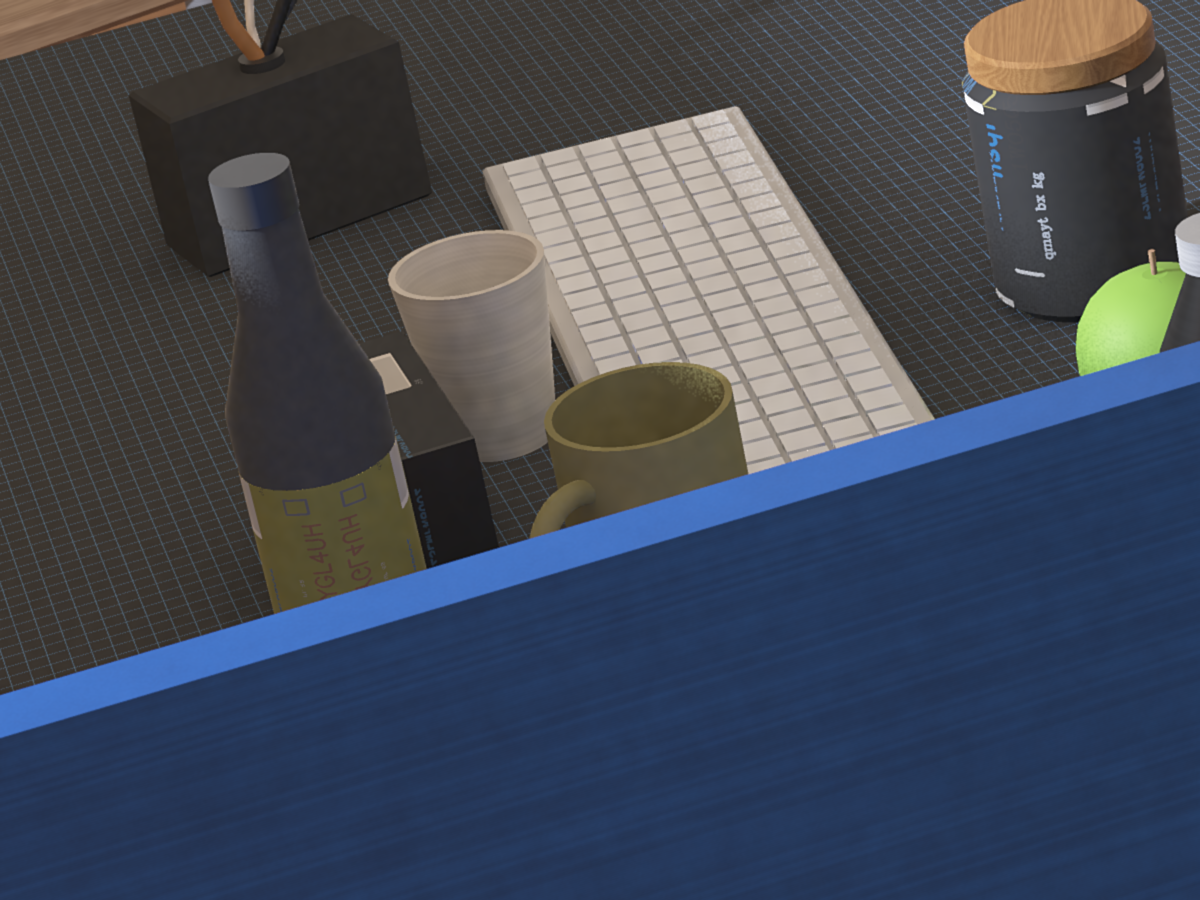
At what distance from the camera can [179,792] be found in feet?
3.23

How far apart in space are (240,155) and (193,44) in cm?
32.8

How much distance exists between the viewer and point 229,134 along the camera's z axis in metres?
2.05

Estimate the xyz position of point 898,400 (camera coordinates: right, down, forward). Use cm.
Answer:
(12.3, -2.0, 178.1)

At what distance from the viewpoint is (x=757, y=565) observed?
1.00m

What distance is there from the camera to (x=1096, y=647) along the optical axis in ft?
3.39

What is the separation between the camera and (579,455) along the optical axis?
1614 mm

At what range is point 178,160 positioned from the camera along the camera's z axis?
2.05 metres

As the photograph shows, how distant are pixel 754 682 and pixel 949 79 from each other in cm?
114.6

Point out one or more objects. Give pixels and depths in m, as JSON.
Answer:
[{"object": "bottle", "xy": [305, 407], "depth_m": 1.572}, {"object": "cup", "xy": [483, 333], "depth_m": 1.804}]

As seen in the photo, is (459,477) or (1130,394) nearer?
(1130,394)

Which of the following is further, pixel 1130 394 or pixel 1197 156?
pixel 1197 156

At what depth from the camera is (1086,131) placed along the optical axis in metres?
1.81

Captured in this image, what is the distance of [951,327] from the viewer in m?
1.87

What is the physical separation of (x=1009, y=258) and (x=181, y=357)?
0.40 m

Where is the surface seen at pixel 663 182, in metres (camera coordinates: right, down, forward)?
(0.030, -0.126, 2.032)

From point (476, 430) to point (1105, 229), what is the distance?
0.919 feet

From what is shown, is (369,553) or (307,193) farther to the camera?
(307,193)
